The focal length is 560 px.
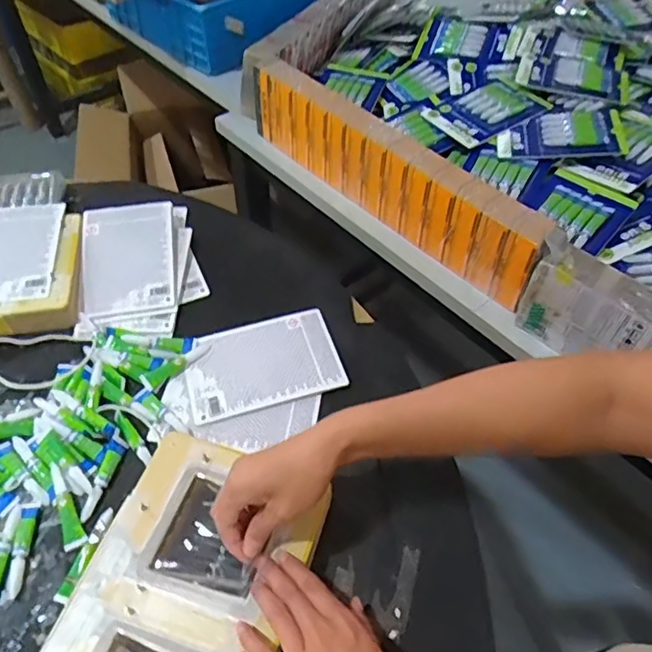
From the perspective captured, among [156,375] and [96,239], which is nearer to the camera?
[156,375]

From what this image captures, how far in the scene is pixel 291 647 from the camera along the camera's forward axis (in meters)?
0.391

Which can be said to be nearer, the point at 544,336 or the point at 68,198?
the point at 544,336

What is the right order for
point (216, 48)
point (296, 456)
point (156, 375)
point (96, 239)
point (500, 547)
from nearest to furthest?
point (296, 456) → point (156, 375) → point (96, 239) → point (216, 48) → point (500, 547)

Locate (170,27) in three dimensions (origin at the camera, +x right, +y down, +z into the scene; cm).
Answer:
(-29.0, -55.8, 104.1)

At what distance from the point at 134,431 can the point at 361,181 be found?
0.449 metres

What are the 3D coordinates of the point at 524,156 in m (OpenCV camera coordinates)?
(0.277, -0.237, 0.778)

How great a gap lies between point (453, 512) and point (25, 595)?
388 millimetres

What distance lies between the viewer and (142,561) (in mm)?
461

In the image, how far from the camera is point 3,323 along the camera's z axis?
2.089ft

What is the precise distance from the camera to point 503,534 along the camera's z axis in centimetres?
133.9

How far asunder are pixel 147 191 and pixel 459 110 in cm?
48.9

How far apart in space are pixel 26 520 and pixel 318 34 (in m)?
0.866

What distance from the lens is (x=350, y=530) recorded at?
527 millimetres

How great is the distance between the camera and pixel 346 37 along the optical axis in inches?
39.85

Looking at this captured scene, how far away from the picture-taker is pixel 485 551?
1.346 metres

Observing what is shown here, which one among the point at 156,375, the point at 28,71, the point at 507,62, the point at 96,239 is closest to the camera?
the point at 156,375

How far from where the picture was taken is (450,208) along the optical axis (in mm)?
673

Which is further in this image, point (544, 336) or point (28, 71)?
point (28, 71)

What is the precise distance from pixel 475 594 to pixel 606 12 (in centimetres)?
107.3

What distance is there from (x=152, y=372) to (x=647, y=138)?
28.74 inches

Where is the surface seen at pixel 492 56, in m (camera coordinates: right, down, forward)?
(0.281, -0.456, 0.940)

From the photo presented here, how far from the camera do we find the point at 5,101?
2.228 metres
